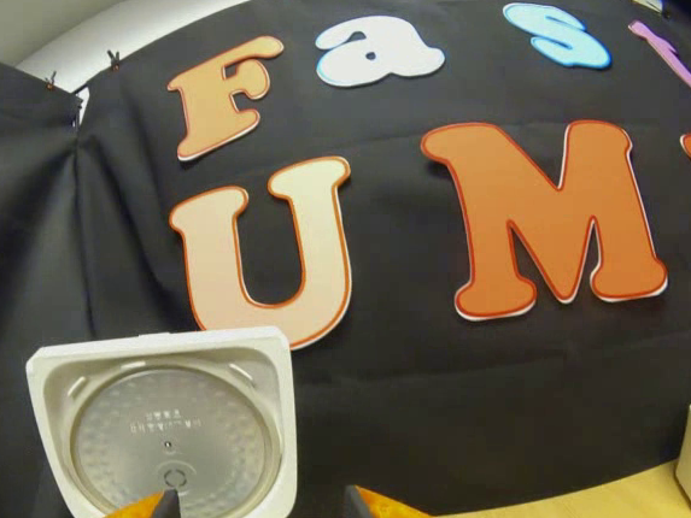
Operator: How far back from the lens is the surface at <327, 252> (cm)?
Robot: 55.2
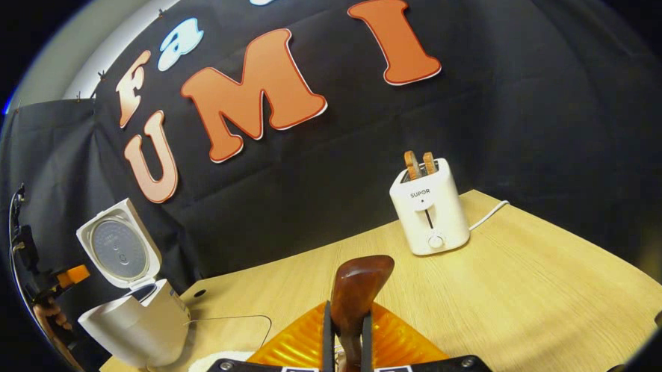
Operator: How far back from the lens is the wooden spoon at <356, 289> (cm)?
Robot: 9.9
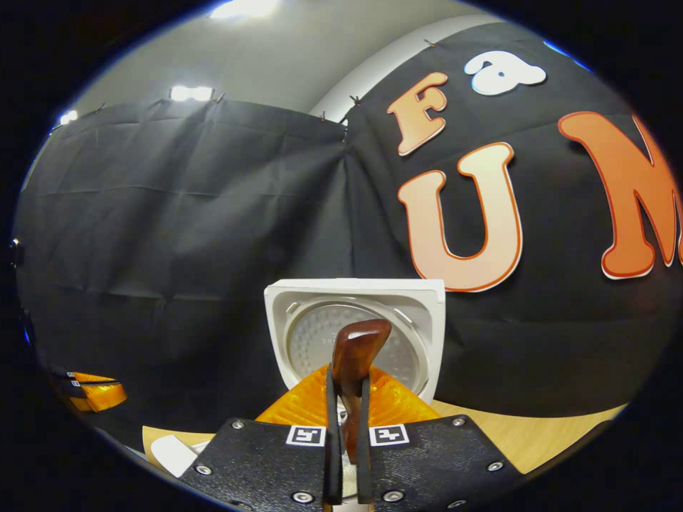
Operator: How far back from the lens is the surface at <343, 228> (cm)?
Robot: 89.3
